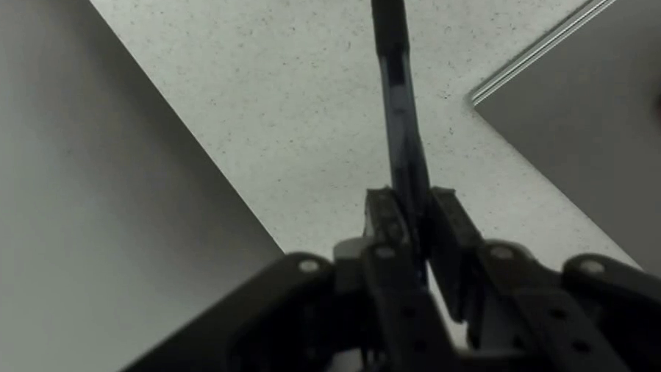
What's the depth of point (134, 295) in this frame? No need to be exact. 48 centimetres
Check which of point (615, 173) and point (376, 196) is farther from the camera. point (615, 173)
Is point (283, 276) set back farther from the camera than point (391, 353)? yes
